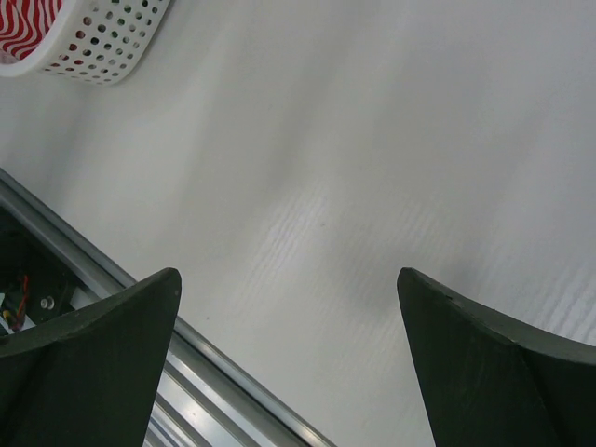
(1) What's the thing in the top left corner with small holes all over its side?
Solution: It's a plastic basket, only partly in view.
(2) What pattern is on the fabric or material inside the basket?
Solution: Red and white stripes
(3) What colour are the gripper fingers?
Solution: The gripper fingers are black.
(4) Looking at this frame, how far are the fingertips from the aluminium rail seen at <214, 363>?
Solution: 17.6 centimetres
